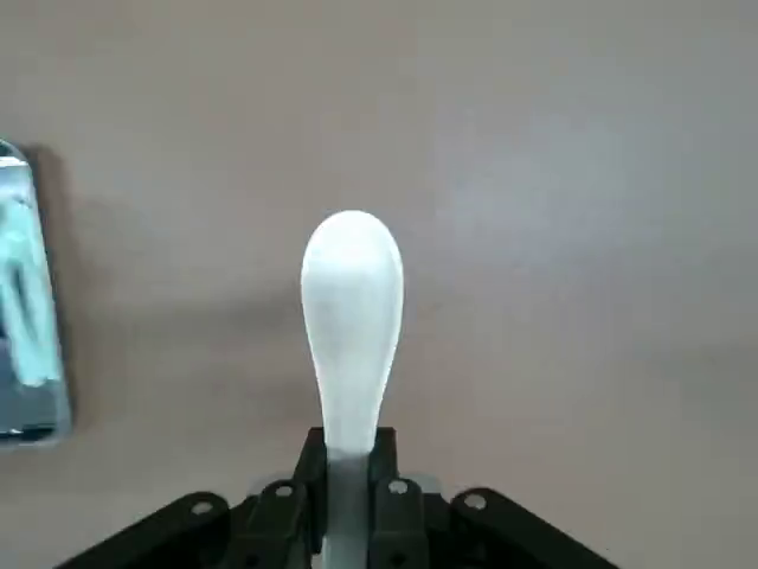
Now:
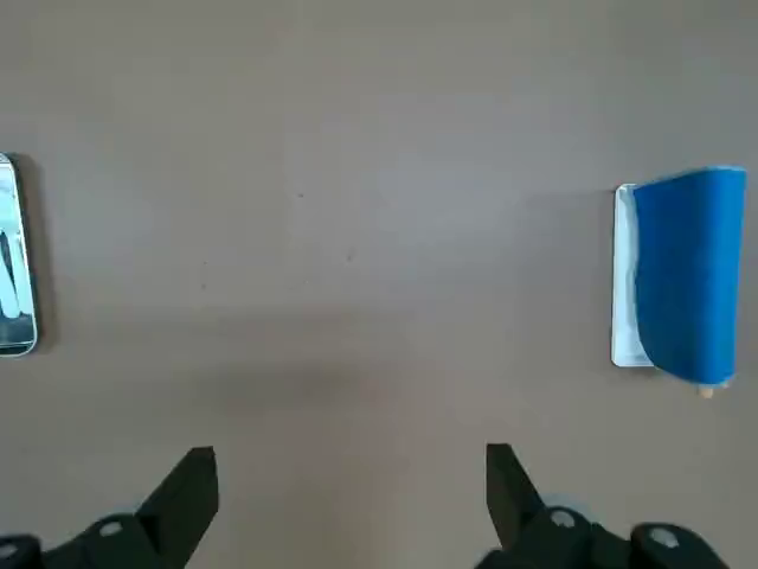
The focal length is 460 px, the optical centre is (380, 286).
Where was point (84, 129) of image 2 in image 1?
[129, 99]
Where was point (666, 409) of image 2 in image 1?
out of view
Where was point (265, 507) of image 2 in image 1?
out of view
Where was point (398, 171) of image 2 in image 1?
[621, 136]
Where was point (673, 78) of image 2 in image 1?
out of view
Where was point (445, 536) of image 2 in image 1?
out of view
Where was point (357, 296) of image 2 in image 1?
[554, 340]
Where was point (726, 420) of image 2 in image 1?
out of view
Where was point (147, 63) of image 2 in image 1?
out of view
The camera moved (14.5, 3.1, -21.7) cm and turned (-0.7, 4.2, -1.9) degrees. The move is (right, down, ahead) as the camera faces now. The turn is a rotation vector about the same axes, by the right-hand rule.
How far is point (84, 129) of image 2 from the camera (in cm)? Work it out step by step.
In image 1: (129, 99)
Lens distortion: small
With the camera's turn undone = (129, 99) rotated by (0.7, -4.2, 1.9) degrees = (89, 75)
Parallax in y = 75 - 129 = -54 px
Pixels from centre = 75 - 286 = -211 px
Depth = (focal length * move down - pixels from centre * move ahead) / parallax = (460 * 3.1 - (-211) * (-21.7)) / (-54) = (1426 - 4578.7) / (-54) = -3152.7 / (-54) = 58.4 cm
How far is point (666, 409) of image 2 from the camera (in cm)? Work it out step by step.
In image 1: out of view, so can't triangulate
Estimated depth ≈ 61.1 cm
